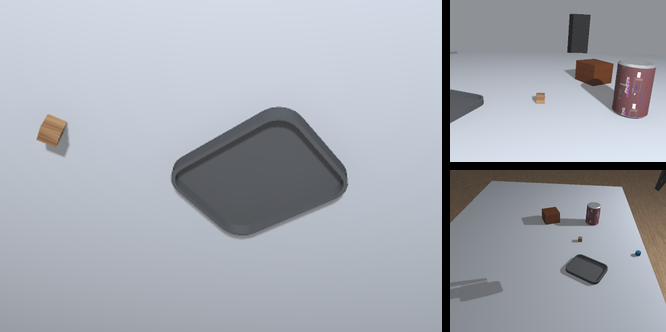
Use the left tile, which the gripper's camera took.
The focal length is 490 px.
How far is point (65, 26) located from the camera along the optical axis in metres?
0.403

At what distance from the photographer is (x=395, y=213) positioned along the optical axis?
0.521m

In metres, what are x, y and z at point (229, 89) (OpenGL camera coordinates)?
(0.008, 0.068, -0.431)

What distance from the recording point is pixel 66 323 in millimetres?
773

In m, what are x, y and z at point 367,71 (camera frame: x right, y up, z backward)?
(0.122, 0.079, -0.404)

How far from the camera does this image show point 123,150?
49.7 cm

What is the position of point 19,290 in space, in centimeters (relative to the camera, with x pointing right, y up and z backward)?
(-29.3, -17.9, -71.4)

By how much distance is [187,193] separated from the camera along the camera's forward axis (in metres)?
0.516

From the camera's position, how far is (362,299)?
0.641m

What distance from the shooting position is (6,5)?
395mm

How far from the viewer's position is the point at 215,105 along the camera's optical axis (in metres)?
0.445

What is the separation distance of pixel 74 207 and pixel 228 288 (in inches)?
9.07

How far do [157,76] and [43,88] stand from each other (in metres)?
0.112

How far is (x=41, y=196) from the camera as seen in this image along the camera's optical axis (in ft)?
1.839
